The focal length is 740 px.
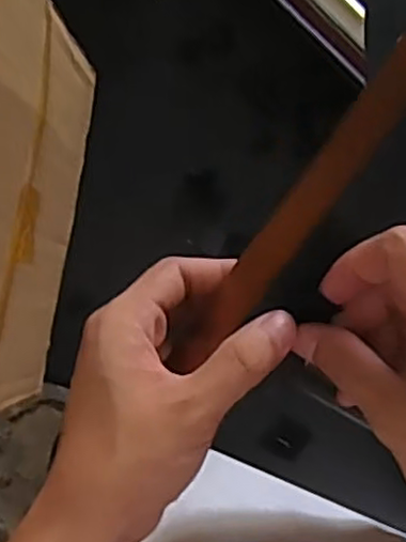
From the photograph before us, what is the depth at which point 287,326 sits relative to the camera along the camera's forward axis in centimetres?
31.3

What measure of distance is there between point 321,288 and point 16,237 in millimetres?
238

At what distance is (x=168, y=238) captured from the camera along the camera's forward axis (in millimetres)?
639

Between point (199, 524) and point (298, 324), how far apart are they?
0.125 m

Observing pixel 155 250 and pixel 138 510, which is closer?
pixel 138 510

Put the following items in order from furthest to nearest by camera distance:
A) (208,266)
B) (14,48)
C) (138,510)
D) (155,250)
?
(155,250) > (14,48) > (208,266) > (138,510)

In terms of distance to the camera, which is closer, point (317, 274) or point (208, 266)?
point (317, 274)

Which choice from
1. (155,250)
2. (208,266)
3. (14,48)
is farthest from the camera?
(155,250)

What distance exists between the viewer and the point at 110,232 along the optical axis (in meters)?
0.647

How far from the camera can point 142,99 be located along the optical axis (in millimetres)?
647

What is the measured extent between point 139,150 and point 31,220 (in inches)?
6.91

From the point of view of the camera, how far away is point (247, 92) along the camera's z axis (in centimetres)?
62.9

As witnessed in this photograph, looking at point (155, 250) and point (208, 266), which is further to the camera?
point (155, 250)

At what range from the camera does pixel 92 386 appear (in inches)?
11.91

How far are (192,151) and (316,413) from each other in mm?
341

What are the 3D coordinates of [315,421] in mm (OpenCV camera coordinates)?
(55, 73, 352)

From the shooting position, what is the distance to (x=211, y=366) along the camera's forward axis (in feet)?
0.979

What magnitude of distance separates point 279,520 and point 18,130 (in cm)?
27.1

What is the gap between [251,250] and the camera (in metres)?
0.338

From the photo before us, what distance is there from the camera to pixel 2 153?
1.424 feet

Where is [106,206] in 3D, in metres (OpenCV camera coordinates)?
(-0.083, -0.055, 0.650)

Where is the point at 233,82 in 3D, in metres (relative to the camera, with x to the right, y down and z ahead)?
(0.027, -0.158, 0.631)

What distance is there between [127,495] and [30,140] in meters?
0.259
